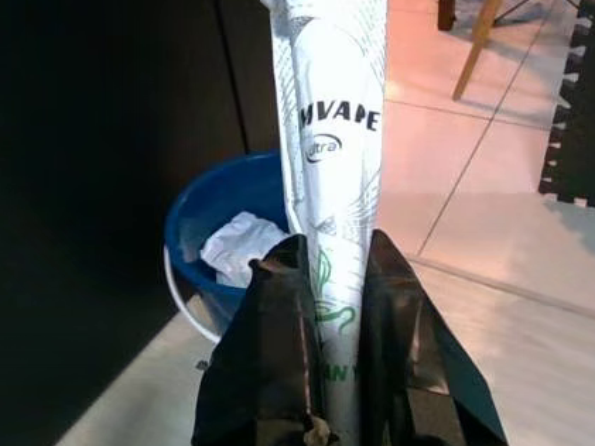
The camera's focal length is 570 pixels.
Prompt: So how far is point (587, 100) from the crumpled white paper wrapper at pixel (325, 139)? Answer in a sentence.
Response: distance from point (587, 100) to the crumpled white paper wrapper at pixel (325, 139) is roughly 37.4 inches

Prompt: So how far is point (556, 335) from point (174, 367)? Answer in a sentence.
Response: distance from point (556, 335) to point (174, 367) is roughly 23.9 inches

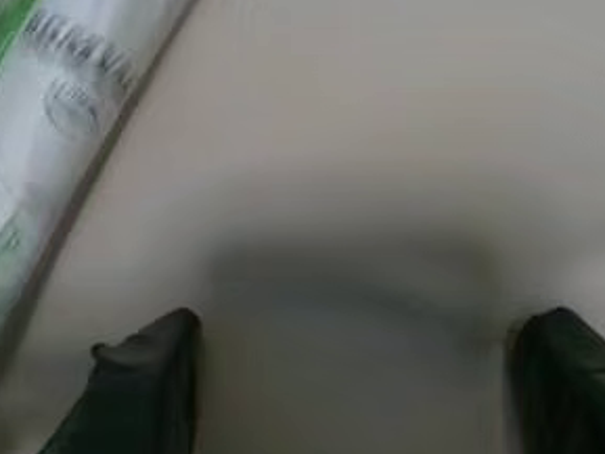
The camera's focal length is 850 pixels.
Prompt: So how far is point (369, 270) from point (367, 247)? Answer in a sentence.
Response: distance from point (369, 270) to point (367, 247) is roughly 0.1 inches

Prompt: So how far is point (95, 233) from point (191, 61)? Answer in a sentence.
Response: distance from point (95, 233) to point (191, 61) is roughly 1.1 inches

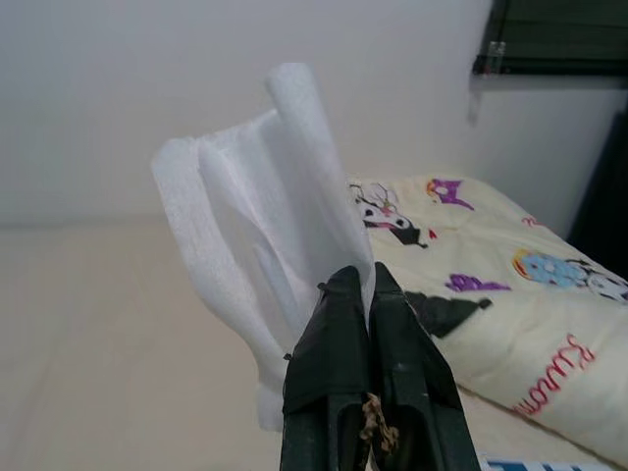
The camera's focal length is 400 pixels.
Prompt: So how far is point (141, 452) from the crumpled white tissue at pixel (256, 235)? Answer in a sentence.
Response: distance from point (141, 452) to the crumpled white tissue at pixel (256, 235) is roughly 16.4 inches

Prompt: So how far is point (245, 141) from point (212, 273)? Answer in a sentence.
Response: distance from point (245, 141) to point (212, 273) is roughly 1.7 inches

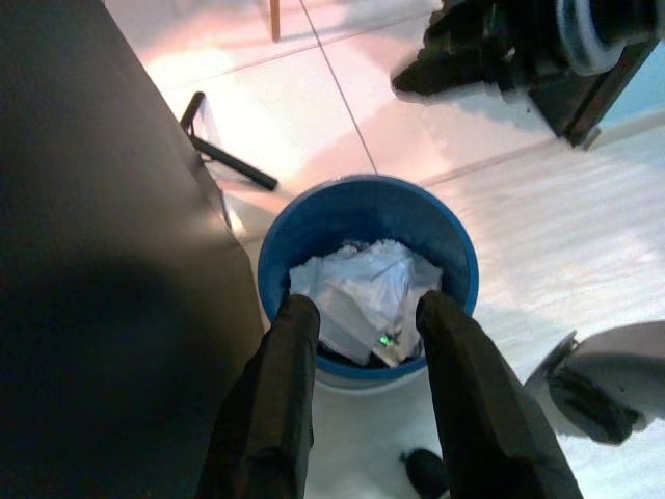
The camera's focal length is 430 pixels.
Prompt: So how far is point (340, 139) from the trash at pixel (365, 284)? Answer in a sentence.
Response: distance from point (340, 139) to the trash at pixel (365, 284) is roughly 16.4 inches

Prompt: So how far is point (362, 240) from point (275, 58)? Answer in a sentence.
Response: distance from point (362, 240) to point (275, 58) is roughly 24.3 inches

